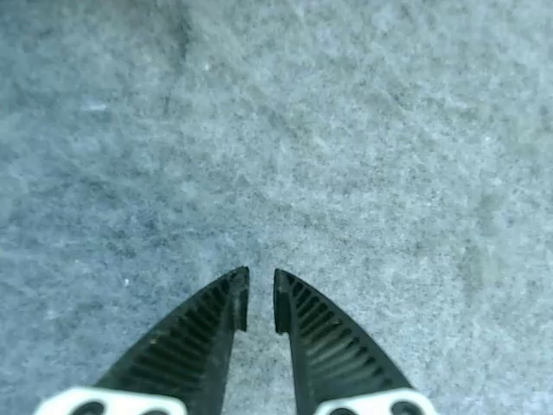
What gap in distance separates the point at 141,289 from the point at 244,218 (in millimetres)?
39

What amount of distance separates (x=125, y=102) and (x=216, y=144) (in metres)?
0.031

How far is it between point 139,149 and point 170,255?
3.5cm

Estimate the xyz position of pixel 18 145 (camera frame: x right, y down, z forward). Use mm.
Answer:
(-81, -19, 117)

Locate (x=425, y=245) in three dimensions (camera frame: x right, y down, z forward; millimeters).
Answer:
(50, 14, 141)

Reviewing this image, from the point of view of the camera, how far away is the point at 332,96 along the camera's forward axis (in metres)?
0.137

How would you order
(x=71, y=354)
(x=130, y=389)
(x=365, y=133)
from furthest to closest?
1. (x=365, y=133)
2. (x=71, y=354)
3. (x=130, y=389)

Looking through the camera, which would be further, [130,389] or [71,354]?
[71,354]

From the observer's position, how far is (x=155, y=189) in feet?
0.406

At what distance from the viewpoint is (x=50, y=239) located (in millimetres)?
117

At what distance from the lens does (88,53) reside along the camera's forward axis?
0.403 ft

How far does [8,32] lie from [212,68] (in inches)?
2.46

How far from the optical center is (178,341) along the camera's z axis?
0.290 ft

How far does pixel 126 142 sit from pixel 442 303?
0.122m

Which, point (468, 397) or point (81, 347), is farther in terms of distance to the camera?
point (468, 397)

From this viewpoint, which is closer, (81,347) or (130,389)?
(130,389)

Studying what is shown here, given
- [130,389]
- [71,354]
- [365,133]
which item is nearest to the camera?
[130,389]

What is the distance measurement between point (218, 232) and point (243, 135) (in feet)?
0.109

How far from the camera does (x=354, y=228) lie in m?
0.136

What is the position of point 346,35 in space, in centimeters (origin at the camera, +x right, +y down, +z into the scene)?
(2.1, -6.1, 13.9)

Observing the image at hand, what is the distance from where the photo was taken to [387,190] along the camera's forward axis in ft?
0.458

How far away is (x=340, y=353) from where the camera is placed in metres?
0.084

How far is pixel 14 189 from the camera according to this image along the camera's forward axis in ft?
0.381
